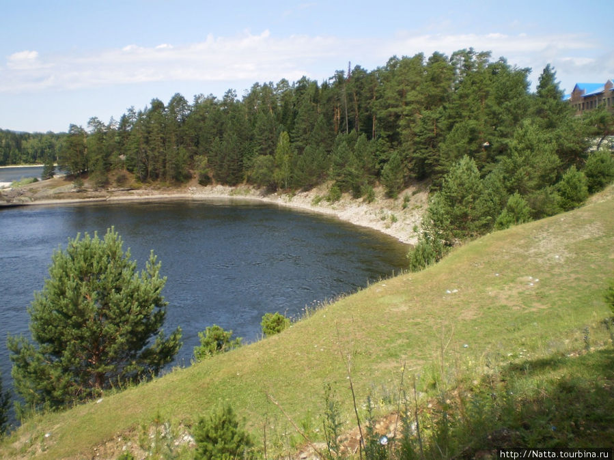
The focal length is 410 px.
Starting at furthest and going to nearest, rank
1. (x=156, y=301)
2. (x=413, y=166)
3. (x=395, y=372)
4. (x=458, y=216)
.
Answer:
(x=413, y=166), (x=458, y=216), (x=156, y=301), (x=395, y=372)

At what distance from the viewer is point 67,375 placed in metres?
15.6

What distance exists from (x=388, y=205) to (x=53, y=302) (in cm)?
5249

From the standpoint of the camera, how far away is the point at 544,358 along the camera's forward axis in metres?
9.15

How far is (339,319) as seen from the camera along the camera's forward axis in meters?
16.4

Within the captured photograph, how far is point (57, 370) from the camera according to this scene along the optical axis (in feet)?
50.5

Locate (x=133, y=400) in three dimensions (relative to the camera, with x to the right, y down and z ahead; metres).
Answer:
(-5.36, 5.28, 12.57)

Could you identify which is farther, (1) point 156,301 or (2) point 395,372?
(1) point 156,301

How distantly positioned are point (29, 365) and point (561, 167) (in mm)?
43951

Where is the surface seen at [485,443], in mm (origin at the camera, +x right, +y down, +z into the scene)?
(2371, 2827, 5385)

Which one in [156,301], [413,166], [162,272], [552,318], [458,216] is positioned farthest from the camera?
[413,166]

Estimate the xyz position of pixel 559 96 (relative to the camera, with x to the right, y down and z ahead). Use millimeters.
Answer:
(26188, -13877, 42226)

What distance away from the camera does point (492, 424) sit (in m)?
5.85

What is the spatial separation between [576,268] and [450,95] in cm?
4806

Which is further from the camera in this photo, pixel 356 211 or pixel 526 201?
pixel 356 211

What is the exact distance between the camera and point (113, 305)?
16648 millimetres

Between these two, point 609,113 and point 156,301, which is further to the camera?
point 609,113

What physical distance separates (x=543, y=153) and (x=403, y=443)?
3438 centimetres

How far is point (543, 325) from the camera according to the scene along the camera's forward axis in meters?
13.3

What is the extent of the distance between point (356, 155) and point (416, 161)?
13.8m

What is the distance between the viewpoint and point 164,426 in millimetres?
10386

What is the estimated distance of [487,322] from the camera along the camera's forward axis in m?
14.5

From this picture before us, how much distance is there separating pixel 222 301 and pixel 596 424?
1077 inches
